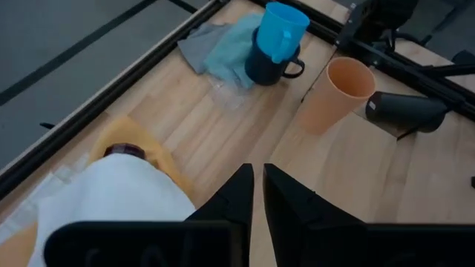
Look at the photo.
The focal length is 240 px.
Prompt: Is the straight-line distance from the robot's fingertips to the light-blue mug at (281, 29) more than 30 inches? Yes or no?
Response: no

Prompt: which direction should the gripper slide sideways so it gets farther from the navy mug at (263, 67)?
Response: left

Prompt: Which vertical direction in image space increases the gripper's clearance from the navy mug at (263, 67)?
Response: down

